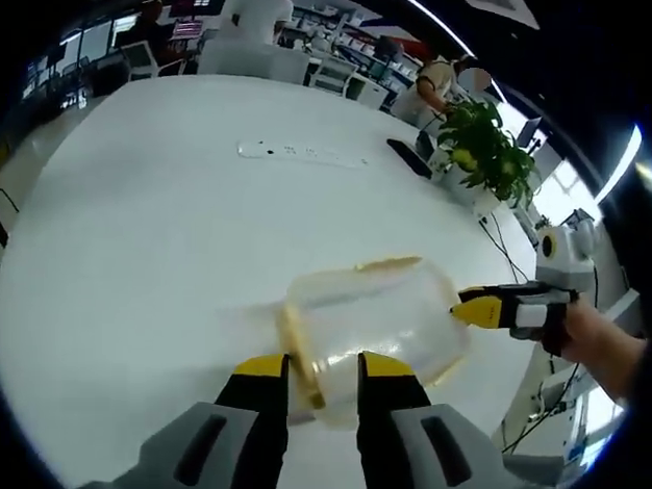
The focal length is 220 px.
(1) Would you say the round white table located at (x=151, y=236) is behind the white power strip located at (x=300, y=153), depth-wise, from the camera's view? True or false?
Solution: False
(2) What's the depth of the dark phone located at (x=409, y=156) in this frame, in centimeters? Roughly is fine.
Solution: Its depth is about 60cm.
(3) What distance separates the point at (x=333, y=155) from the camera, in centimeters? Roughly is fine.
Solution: I'd estimate 41cm.
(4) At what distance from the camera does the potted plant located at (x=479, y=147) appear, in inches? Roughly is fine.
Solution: I'd say 18in.
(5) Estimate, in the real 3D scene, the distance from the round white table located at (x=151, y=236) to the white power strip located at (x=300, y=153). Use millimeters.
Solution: approx 281mm
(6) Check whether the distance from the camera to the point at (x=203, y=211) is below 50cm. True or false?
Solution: True
